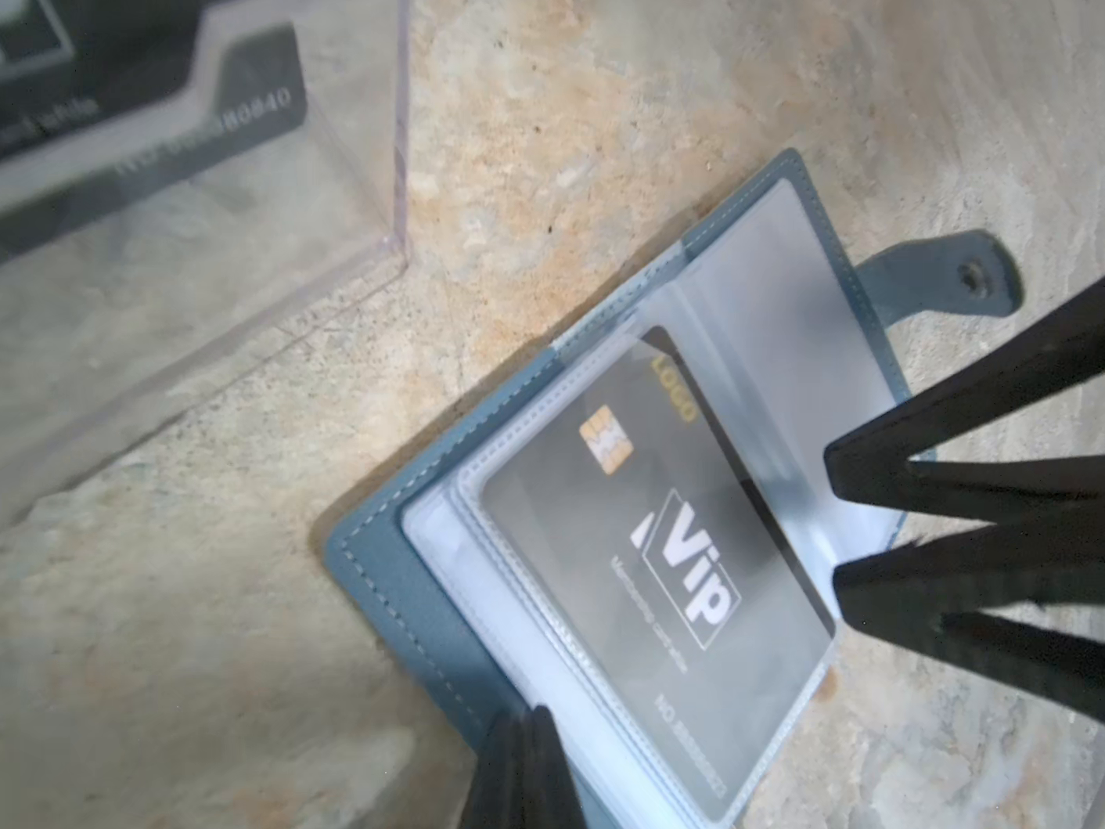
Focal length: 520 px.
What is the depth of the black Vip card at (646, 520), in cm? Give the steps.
Actual span: about 8.6 cm
Endpoints: (565, 407), (786, 714)
Span in pixels = sqrt((786 - 565)^2 + (714 - 407)^2) = 378 px
Depth = focal length * actual span / span in pixels = 520 * 8.6 / 378 = 11.8 cm
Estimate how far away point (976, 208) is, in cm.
20.5
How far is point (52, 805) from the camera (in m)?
0.073
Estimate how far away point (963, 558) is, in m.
0.083
